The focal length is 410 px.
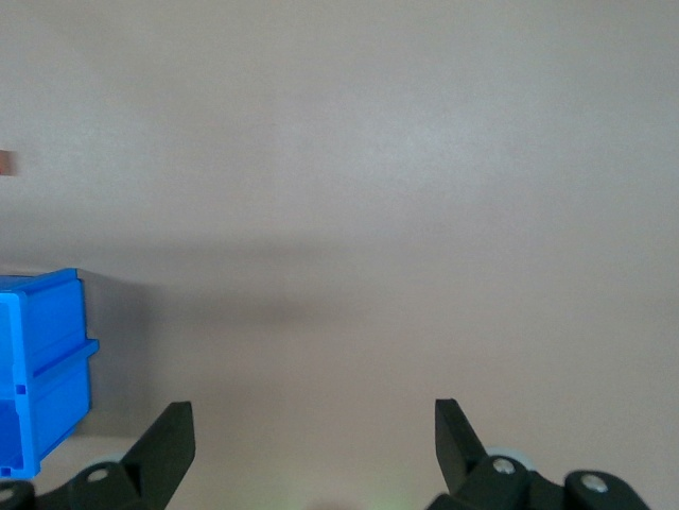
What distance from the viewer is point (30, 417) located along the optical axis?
1.676 ft

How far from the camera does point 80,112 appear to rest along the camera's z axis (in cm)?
59.6

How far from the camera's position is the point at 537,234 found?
61.1 centimetres

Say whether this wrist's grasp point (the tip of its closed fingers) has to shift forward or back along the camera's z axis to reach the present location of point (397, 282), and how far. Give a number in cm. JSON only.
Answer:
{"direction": "forward", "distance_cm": 46.5}

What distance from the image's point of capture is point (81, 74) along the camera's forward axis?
0.587 metres

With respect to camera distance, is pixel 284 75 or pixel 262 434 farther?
pixel 262 434

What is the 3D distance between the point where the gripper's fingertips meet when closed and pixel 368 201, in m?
0.471

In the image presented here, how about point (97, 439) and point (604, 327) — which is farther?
point (97, 439)

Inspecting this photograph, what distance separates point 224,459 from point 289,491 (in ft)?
0.402

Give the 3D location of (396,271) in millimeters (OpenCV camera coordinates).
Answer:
(82, 22, 626)

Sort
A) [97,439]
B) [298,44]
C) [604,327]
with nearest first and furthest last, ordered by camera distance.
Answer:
1. [298,44]
2. [604,327]
3. [97,439]

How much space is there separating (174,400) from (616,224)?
0.743 metres

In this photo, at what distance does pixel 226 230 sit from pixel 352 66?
0.300m

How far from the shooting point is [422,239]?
617 mm

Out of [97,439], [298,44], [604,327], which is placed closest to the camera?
[298,44]

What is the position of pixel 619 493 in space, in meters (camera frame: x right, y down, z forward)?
(0.062, 0.053, 0.091)

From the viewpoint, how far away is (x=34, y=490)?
0.342 feet

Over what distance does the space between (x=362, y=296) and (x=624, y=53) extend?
0.504m

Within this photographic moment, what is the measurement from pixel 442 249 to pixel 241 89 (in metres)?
0.375

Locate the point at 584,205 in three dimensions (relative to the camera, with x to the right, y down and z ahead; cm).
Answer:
(35.8, -7.6, 60.3)

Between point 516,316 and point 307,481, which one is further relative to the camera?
point 307,481

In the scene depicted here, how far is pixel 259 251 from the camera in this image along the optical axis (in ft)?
2.051

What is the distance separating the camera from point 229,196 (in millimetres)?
612

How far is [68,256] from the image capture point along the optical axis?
63.3 centimetres

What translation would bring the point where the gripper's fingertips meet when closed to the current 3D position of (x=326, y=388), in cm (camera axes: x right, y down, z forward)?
(-1.5, 15.2, 49.6)

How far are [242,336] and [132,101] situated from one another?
1.264ft

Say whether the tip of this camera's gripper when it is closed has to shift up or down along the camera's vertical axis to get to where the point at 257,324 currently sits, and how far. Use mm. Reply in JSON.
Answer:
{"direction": "down", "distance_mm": 47}
